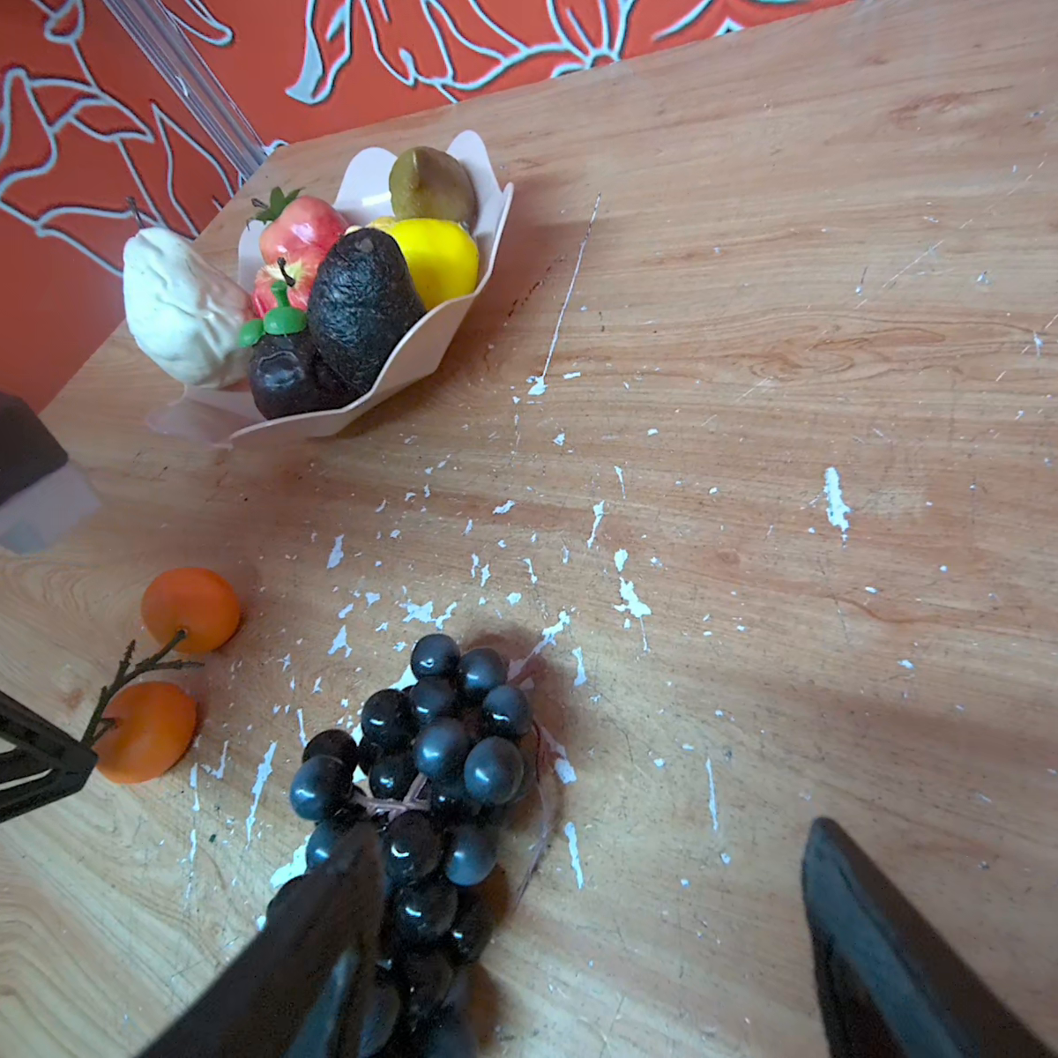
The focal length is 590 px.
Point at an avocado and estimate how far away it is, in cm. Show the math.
Position in the image: (364, 302)
Endpoints: (324, 355), (400, 249)
Size in pixels = √((400 - 324)² + (355 - 249)²) = 130 px
Physical size ≈ 6.2 cm
Distance = focal length · physical size / size in pixels = 590 · 6.2 / 130 = 28.1 cm
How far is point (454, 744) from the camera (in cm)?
18.9
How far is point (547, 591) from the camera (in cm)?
26.7
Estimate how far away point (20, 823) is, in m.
0.30
